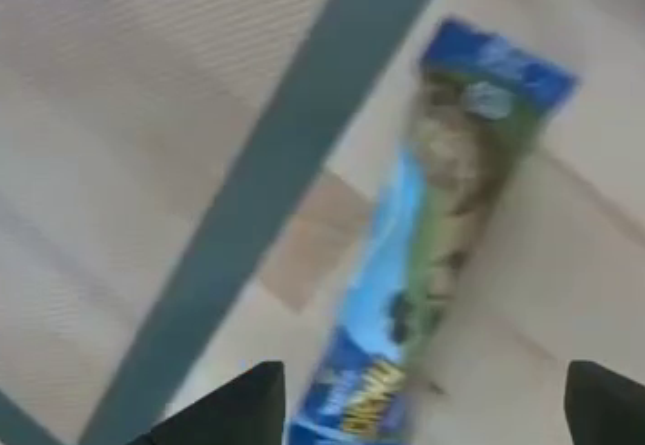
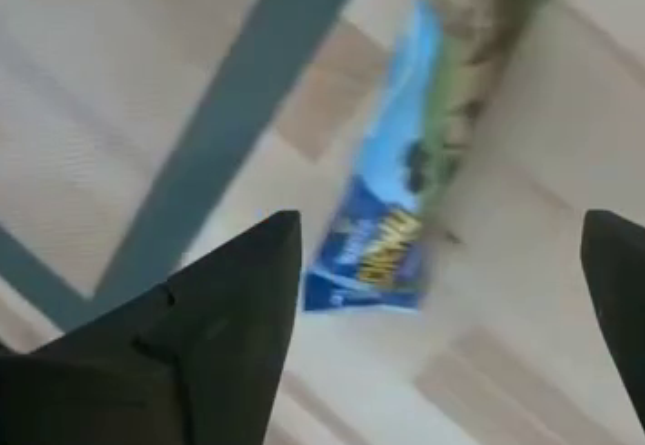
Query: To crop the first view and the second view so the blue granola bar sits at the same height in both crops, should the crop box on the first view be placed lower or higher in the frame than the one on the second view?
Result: lower
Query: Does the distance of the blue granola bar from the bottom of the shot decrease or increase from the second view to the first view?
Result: decrease
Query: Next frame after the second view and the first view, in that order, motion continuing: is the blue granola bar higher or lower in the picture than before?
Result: lower
